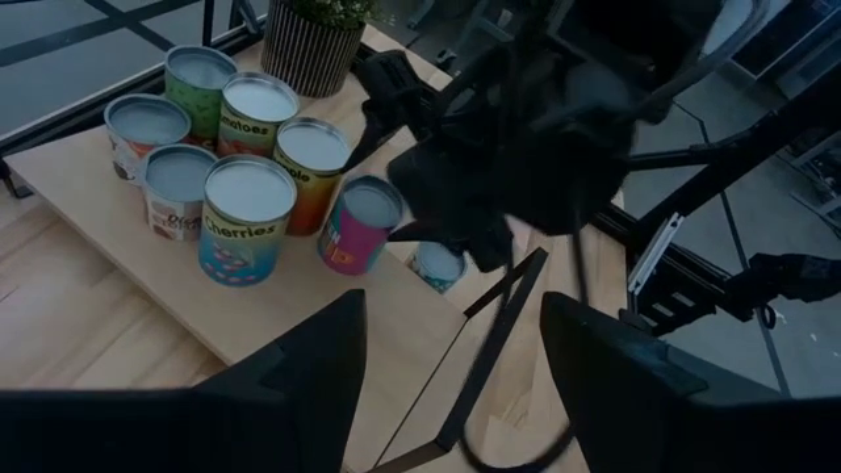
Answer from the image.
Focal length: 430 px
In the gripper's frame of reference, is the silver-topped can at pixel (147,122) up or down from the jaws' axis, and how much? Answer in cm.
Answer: Up: 2.6 cm
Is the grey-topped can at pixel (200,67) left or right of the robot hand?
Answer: Left
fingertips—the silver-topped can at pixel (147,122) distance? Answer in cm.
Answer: 38.4 cm
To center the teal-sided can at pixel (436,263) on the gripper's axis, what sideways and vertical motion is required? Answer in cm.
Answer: Right: 0.4 cm, down: 13.6 cm
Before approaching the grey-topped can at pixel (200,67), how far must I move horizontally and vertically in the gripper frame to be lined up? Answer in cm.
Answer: Left: 22.4 cm, up: 7.3 cm
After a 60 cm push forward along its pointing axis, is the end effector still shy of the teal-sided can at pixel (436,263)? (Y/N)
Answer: N
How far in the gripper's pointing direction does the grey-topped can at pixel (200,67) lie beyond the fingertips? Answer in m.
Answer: 0.337 m
